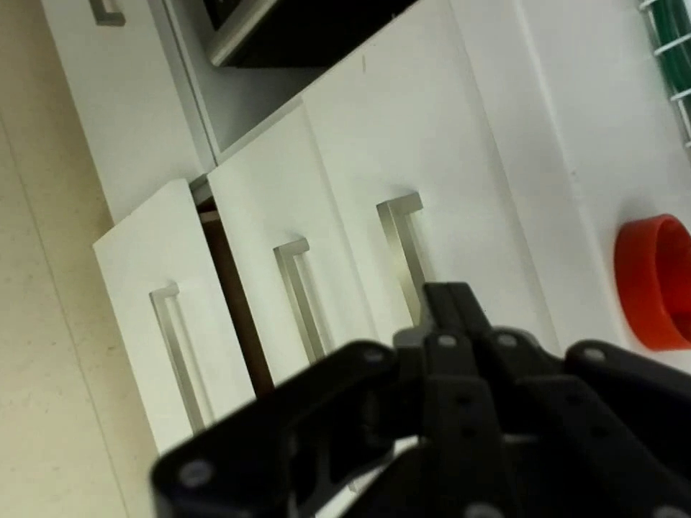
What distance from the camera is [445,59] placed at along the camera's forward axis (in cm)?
33.1

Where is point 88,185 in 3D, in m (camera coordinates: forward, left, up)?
(0.969, 0.471, 0.134)

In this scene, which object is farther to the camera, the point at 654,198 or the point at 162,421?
the point at 162,421

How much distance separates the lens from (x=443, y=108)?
34.2 centimetres

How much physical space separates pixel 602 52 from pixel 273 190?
0.311 meters

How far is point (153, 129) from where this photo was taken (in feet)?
2.289

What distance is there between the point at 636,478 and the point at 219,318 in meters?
0.568

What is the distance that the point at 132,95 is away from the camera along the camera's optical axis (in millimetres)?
718

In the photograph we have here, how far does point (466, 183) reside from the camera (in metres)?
0.340

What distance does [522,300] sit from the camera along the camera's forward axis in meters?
0.323

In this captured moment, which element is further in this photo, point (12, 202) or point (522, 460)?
point (12, 202)

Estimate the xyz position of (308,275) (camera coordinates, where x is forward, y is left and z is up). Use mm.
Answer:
(509, 36, -16)

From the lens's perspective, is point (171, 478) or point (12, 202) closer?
point (171, 478)

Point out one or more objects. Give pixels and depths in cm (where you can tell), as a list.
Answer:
- top handle (404, 260)
- top drawer (434, 137): 35.3 cm
- lowest drawer (135, 310): 80.3 cm

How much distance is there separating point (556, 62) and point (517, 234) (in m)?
0.097

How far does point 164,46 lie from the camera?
630 mm

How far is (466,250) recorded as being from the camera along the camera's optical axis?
0.351 metres

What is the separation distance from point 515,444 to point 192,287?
23.07 inches
